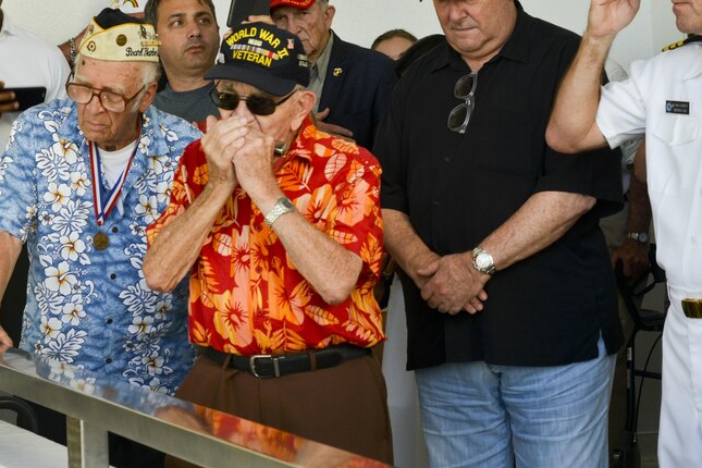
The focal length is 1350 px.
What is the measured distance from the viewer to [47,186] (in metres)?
2.80

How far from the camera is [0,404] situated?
102 inches

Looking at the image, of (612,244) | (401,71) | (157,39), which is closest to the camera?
(157,39)

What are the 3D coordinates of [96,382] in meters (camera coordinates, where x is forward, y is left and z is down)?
(2.12, 0.40, 0.23)

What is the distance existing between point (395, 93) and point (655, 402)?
3040 mm

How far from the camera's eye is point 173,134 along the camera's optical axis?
293cm

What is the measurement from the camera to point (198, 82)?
12.6 feet

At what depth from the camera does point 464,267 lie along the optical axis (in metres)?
2.84

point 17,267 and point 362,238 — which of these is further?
point 17,267

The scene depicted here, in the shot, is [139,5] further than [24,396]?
Yes

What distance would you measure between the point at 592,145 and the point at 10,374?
120 centimetres

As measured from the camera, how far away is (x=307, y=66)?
2402mm

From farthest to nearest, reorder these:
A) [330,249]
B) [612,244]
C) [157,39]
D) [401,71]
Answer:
[612,244]
[401,71]
[157,39]
[330,249]

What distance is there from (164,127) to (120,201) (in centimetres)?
20

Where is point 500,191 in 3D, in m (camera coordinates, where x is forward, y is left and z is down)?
(2.86, -0.32, -0.09)

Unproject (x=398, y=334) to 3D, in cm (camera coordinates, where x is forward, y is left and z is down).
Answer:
(442, -16, 33)

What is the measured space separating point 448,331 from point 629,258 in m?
1.82

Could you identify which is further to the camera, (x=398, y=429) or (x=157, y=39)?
(x=398, y=429)

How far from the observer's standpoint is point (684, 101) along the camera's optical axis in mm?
2491

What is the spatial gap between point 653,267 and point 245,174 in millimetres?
2667

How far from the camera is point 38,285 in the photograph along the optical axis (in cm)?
286

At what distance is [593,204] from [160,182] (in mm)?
914

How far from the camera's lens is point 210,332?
2.43 metres
